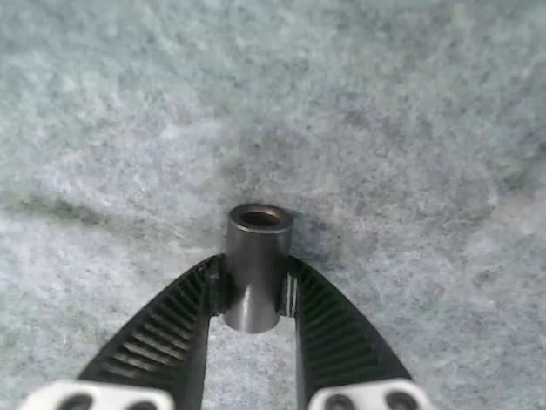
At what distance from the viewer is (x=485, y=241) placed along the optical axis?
0.394 ft

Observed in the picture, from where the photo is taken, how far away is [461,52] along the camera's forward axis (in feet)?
0.308

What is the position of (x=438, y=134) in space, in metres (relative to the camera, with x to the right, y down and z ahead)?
(0.043, -0.018, 0.104)

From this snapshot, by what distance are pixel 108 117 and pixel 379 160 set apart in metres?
0.073

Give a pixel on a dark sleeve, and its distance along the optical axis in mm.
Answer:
(255, 265), 107 mm

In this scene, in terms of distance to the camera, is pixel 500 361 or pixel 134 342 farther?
pixel 500 361

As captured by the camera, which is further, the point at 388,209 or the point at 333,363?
the point at 388,209

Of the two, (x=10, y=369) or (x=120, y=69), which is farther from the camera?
(x=10, y=369)

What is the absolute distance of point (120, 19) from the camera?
0.300 ft

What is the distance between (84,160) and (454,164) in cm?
10.2

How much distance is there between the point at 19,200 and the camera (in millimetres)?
117

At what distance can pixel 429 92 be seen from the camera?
0.324ft

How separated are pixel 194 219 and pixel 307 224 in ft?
0.112

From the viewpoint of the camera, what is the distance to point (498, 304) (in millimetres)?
132

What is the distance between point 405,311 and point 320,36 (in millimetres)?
92

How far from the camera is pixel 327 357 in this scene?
8.6cm

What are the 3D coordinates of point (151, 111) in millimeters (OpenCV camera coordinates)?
(-32, -24, 102)

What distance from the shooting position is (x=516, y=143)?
0.105 meters
